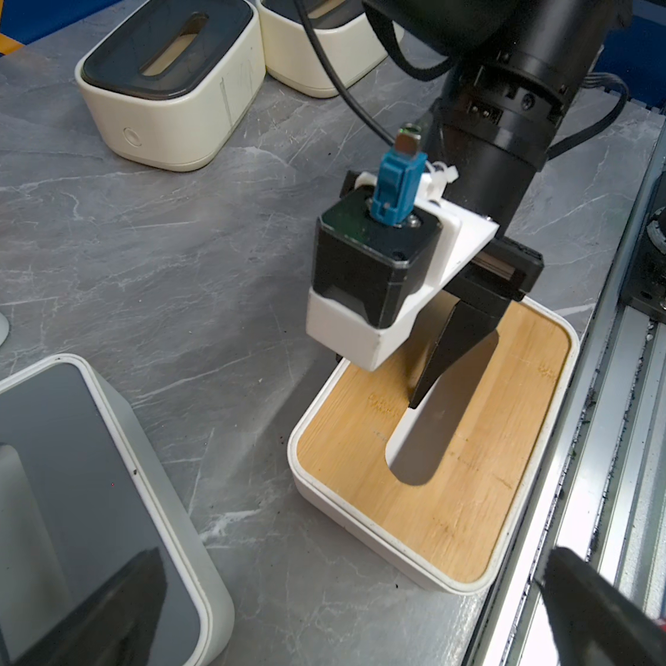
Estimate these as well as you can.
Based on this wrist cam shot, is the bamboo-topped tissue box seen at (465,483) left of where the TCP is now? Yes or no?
no
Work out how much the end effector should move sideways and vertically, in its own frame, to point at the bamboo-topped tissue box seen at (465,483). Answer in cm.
right: 5.8 centimeters, then down: 6.9 centimeters
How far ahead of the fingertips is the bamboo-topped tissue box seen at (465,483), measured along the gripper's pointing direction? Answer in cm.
9.6 centimeters
